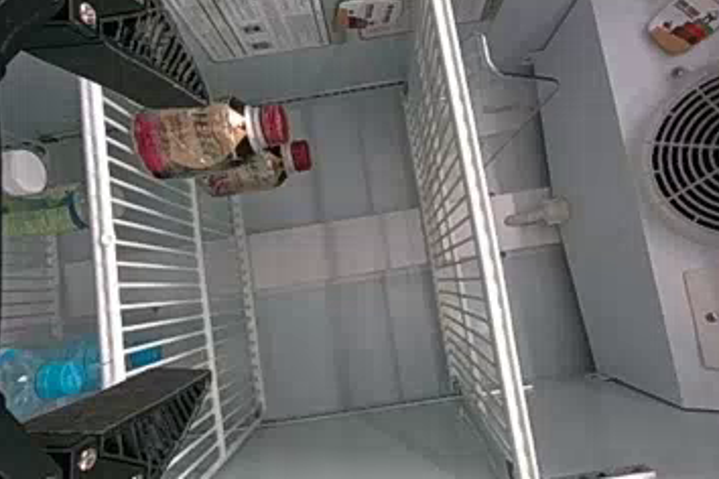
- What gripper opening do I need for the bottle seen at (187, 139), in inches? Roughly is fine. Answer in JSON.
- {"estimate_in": 2}
